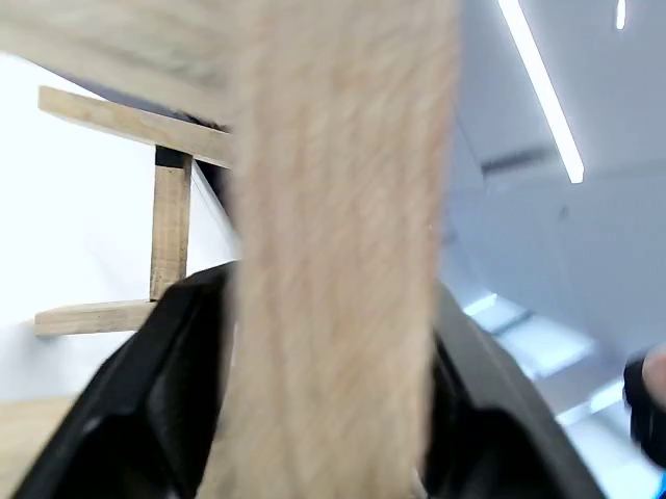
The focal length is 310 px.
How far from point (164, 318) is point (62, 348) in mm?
261

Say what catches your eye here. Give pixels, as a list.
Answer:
- crossbar [169,222]

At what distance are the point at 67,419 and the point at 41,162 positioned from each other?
1.201 feet

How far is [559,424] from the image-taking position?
54 mm

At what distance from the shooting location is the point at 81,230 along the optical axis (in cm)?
31.7

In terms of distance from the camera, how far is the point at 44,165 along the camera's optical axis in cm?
30.4

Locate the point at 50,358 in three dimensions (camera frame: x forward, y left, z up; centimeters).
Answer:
(23.2, 20.9, -7.1)

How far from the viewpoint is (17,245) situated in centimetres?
24.3

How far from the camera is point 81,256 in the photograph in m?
0.30

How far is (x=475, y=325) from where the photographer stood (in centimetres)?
6.2

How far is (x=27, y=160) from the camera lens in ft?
0.94

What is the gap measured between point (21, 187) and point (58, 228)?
0.04 m

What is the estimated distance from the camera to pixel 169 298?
66mm

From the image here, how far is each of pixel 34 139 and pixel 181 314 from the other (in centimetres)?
37.9

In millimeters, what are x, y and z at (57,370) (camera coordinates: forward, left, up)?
(234, 204, -81)
